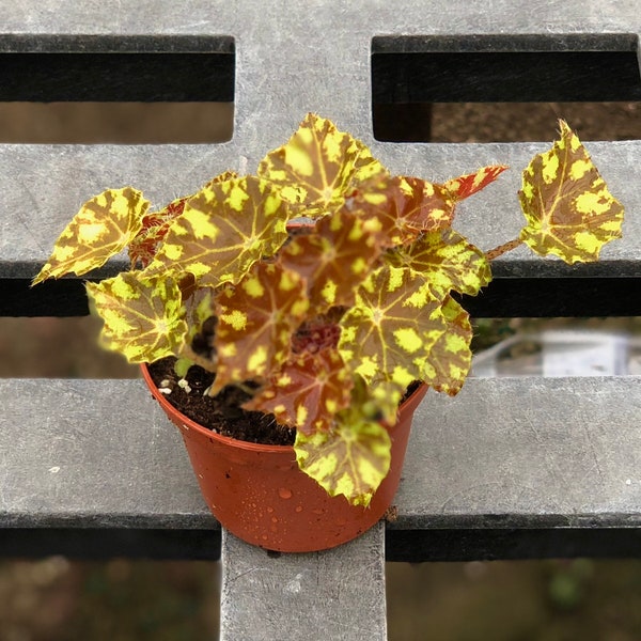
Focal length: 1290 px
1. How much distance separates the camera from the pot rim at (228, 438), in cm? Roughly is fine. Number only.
54
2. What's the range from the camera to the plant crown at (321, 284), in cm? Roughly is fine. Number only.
47
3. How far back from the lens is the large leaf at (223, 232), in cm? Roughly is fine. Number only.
51
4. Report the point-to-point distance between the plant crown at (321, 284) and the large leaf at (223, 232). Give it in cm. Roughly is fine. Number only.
6
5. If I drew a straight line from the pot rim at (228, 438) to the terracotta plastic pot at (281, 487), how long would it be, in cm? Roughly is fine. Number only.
4
